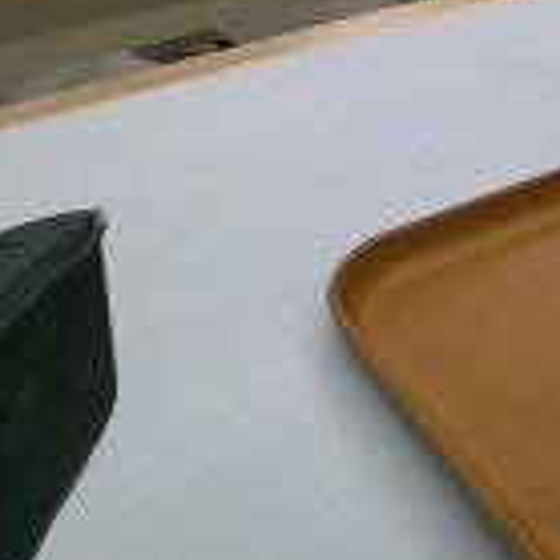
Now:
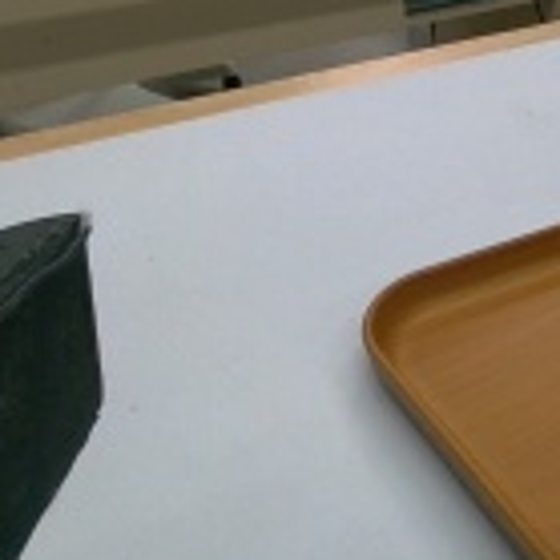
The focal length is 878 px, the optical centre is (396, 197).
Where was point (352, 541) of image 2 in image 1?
[315, 512]
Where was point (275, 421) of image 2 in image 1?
[241, 391]
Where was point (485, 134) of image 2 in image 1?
[463, 89]
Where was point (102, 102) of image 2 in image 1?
[93, 72]
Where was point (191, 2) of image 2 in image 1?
out of view
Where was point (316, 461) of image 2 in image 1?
[281, 430]
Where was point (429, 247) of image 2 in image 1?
[402, 207]
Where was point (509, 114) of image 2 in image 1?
[488, 67]
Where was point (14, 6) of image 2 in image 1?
out of view
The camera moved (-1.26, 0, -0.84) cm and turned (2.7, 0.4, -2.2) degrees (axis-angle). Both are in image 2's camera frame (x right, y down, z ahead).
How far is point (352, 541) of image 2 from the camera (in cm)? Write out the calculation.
Match in image 1: (315, 512)
Lens distortion: small
Corrected for the turn = (315, 512) rotated by (-2.7, -0.4, 2.2) degrees = (294, 556)
Shift in x = 294 - 352 = -58 px
Pixels from centre = 294 - 396 = -102 px
Depth = (focal length × move right - pixels from centre × move ahead) / shift = (878 × (-1.26) - (-102) × (-0.84)) / (-58) = (-1106.28 - 85.68) / (-58) = -1191.96 / (-58) = 20.6 cm
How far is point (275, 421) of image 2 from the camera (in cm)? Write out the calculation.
Match in image 1: (241, 391)
Lens distortion: small
Corrected for the turn = (241, 391) rotated by (-2.7, -0.4, 2.2) degrees = (225, 429)
Shift in x = 225 - 275 = -50 px
Pixels from centre = 225 - 396 = -171 px
Depth = (focal length × move right - pixels from centre × move ahead) / shift = (878 × (-1.26) - (-171) × (-0.84)) / (-50) = (-1106.28 - 143.64) / (-50) = -1249.92 / (-50) = 25.0 cm
